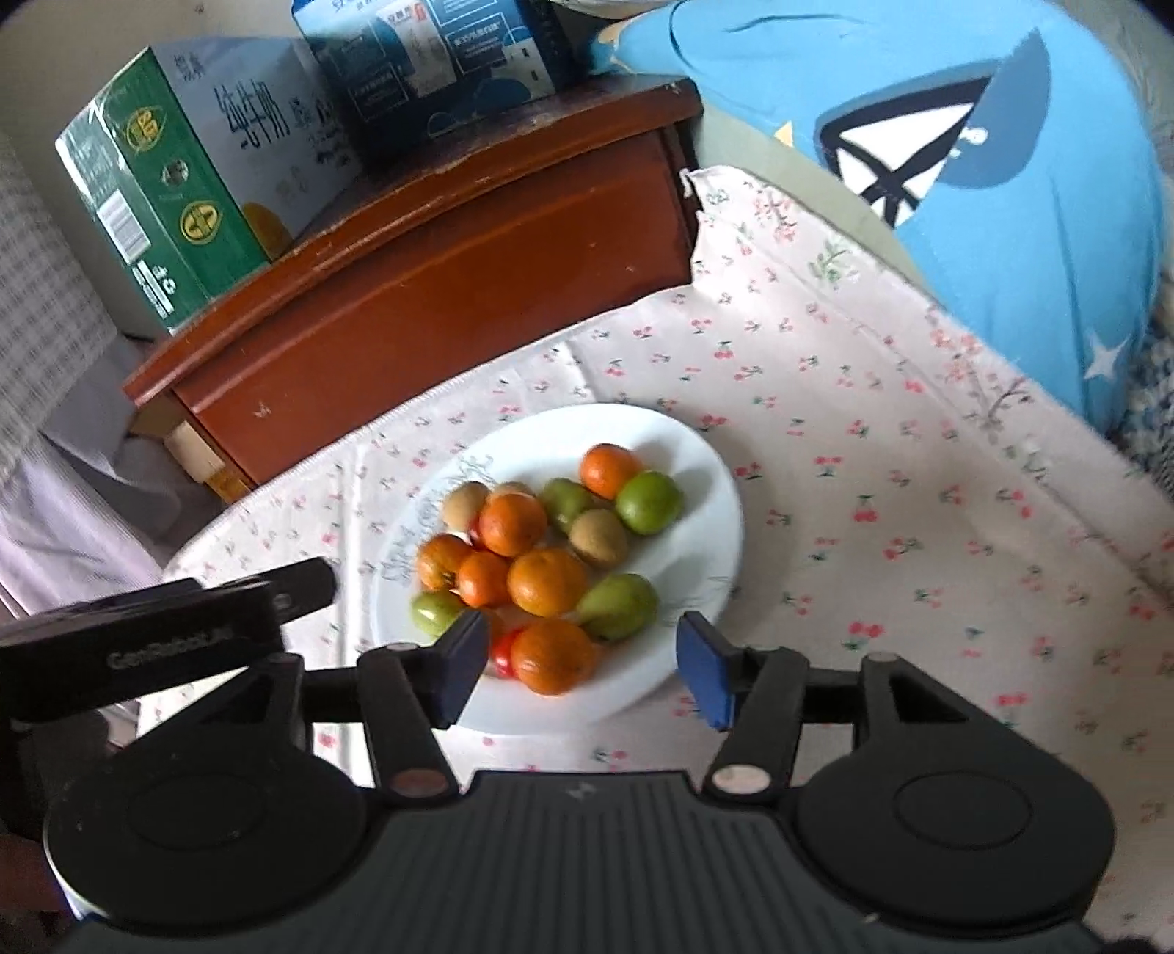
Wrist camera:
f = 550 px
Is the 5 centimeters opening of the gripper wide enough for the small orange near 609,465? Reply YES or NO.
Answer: YES
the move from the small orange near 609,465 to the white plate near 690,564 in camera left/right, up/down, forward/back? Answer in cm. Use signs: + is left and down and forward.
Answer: -3.7, +4.7, -2.9
